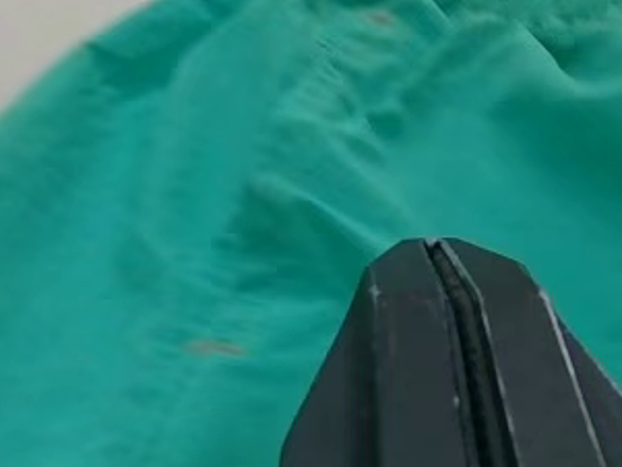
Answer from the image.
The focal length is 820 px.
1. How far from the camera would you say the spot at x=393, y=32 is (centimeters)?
Around 23.9 centimeters.
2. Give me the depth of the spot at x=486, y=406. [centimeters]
Looks like 6.6 centimeters.
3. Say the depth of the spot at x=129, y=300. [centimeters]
Roughly 16.0 centimeters.
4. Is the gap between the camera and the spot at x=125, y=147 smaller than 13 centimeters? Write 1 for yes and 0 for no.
0
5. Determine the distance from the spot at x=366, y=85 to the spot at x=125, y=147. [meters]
Best guess: 0.065 meters.
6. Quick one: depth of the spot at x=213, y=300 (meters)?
Approximately 0.157 meters.
